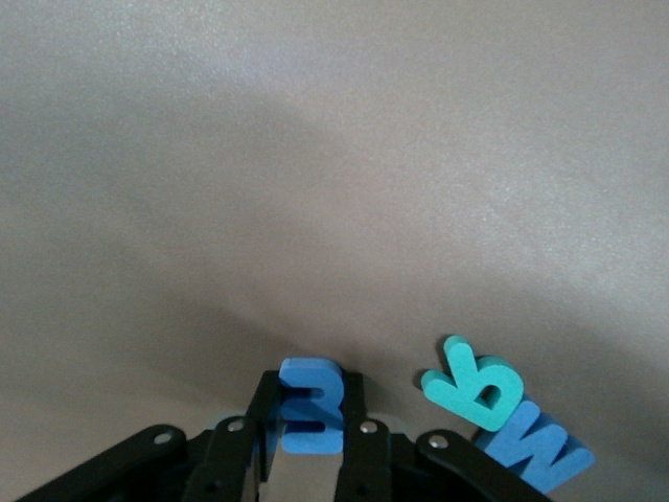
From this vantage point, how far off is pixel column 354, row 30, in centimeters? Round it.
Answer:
Approximately 13 centimeters
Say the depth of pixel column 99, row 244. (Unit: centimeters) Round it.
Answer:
Approximately 15 centimeters
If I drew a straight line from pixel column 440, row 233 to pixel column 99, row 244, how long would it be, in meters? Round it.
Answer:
Approximately 0.12 meters
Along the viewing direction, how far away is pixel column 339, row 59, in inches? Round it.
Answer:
Approximately 5 inches
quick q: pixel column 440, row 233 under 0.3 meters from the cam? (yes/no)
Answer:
Yes
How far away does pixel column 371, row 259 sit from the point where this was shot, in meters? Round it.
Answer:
Approximately 0.15 meters
